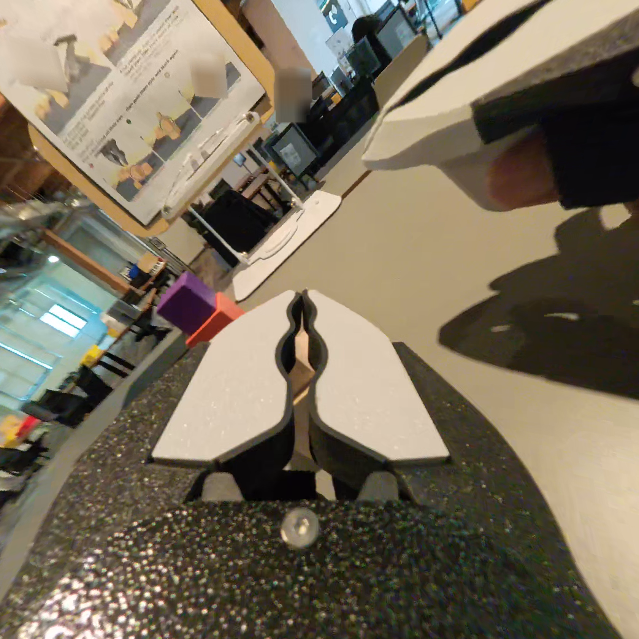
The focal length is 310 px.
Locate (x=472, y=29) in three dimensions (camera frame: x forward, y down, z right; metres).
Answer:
(0.112, -0.103, 0.054)

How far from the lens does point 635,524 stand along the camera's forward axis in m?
0.106

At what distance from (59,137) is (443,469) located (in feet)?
2.055

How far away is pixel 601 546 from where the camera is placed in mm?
107

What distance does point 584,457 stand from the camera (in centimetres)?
12.4

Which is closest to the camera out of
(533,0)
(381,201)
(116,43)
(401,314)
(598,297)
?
(533,0)

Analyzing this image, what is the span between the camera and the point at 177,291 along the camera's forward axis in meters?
0.138

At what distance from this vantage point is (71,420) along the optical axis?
370.2cm

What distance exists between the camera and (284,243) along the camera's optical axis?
0.489 metres

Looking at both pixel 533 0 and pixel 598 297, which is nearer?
pixel 533 0

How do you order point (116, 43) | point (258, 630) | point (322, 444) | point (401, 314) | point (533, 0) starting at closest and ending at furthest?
point (258, 630), point (322, 444), point (533, 0), point (401, 314), point (116, 43)

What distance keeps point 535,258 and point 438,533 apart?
192 mm

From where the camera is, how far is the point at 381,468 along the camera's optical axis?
2.55 inches

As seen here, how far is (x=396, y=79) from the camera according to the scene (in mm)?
1674

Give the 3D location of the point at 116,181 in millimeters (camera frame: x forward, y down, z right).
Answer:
(459, -215, -316)

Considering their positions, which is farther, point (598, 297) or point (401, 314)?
point (401, 314)

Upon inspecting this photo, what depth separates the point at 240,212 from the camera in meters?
2.733

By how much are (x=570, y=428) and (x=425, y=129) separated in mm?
131

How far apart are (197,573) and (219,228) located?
2954 millimetres

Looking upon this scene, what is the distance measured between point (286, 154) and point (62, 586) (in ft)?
8.292

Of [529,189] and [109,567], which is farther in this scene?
[529,189]

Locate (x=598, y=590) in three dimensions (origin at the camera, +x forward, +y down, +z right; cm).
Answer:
(10.2, 8.6, 8.8)

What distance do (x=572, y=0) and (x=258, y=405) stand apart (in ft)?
0.441
